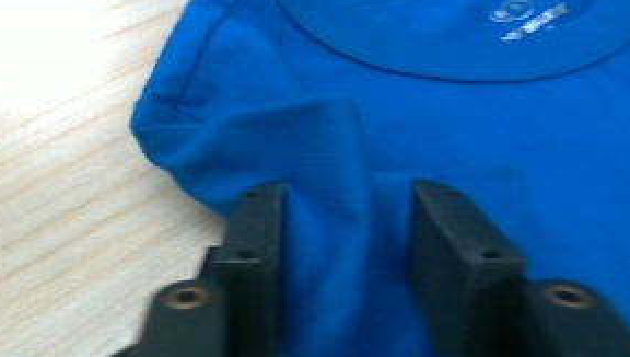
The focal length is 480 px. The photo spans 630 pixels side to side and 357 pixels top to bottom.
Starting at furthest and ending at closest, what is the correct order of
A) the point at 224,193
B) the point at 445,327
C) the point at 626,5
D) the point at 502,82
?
the point at 626,5 > the point at 502,82 > the point at 224,193 > the point at 445,327

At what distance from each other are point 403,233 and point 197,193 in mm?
44

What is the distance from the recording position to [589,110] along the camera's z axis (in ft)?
0.414

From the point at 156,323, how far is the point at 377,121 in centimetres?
7.8

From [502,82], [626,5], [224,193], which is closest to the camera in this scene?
[224,193]

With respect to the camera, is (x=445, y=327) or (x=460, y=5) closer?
(x=445, y=327)

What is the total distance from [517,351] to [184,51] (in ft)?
0.333

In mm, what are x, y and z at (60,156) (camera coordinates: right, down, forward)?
(-68, -6, 125)

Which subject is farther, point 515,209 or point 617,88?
point 617,88

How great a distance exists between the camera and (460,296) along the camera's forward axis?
0.234ft

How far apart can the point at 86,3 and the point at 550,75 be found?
144 mm

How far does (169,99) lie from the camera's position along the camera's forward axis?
0.116m

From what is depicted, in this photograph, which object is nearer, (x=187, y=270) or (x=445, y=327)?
(x=445, y=327)

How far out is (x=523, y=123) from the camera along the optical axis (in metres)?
0.123

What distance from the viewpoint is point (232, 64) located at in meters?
0.124

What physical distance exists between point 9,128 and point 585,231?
14.7 cm

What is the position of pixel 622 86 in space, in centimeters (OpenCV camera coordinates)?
(8.6, -2.6, 13.3)

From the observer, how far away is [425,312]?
8.5cm

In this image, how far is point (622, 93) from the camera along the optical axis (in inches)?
5.16

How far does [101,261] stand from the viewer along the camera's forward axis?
11.1 cm

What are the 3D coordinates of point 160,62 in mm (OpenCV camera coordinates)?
(-40, -30, 122)

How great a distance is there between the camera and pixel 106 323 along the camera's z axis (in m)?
0.104

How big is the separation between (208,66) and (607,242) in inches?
4.02
